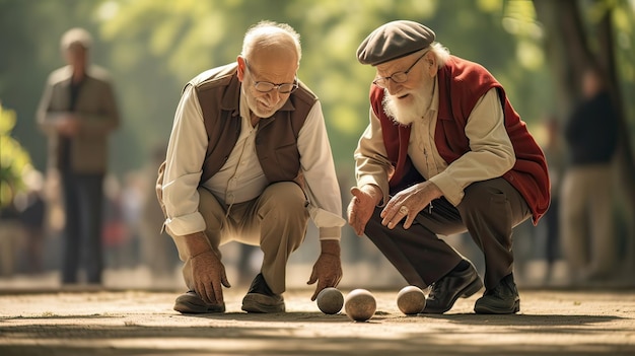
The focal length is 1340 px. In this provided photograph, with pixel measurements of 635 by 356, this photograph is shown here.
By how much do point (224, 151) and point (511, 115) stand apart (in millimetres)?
1565

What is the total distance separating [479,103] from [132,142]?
3486 cm

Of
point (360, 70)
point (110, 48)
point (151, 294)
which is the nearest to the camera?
point (151, 294)

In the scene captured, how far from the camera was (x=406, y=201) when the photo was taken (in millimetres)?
6902

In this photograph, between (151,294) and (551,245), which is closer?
(151,294)

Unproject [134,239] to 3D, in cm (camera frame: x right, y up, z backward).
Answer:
(-365, -123, -2680)

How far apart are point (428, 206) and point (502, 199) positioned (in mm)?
543

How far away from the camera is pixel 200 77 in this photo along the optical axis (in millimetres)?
7289

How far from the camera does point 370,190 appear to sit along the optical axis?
7258mm

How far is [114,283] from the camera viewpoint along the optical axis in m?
17.8

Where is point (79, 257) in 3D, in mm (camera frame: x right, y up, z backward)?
(-2317, -771, -13094)

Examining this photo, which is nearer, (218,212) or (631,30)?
(218,212)

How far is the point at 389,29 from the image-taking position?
710 cm

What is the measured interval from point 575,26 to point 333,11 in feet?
22.6

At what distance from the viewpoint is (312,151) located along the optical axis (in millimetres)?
7363

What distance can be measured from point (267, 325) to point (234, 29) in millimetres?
16248

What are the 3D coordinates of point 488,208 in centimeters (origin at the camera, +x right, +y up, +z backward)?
(89, -16, -699)

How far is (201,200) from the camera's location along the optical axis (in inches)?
288

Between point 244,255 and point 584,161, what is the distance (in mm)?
4480

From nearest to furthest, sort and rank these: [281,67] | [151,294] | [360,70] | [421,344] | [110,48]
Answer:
[421,344] → [281,67] → [151,294] → [360,70] → [110,48]

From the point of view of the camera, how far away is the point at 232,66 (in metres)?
7.35

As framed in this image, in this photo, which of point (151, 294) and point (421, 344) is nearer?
point (421, 344)

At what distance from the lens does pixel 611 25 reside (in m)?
15.7
